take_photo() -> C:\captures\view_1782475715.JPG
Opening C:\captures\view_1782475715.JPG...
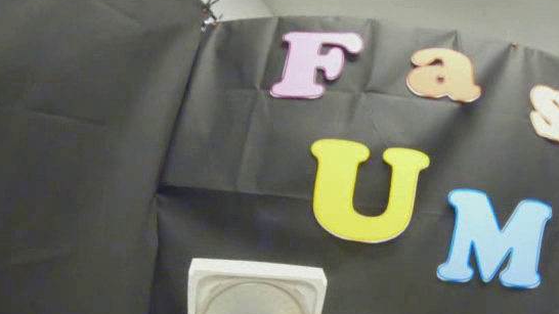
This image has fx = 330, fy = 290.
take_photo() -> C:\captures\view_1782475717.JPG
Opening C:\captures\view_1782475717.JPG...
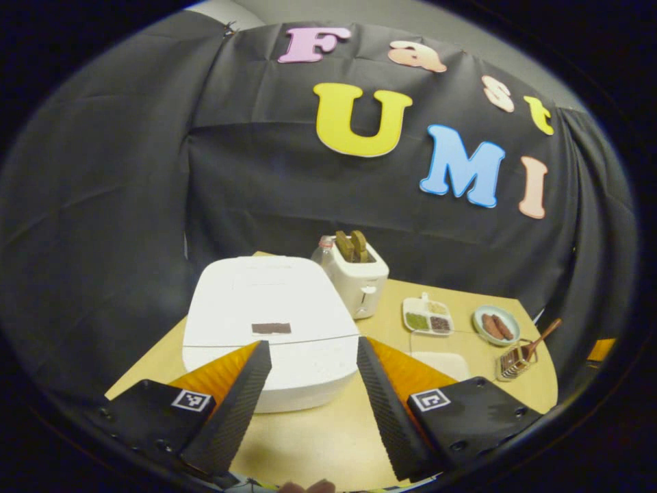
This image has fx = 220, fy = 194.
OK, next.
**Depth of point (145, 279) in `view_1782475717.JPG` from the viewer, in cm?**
64.3 cm

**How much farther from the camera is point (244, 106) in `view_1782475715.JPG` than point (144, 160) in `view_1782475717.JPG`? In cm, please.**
72.6 cm

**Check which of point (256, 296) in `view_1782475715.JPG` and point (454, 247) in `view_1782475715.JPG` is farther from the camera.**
Point (454, 247) in `view_1782475715.JPG`

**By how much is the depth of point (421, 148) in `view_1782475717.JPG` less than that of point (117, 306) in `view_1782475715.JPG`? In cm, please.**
17.7 cm

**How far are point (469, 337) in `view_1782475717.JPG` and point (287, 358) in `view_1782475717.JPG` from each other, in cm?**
61.7 cm

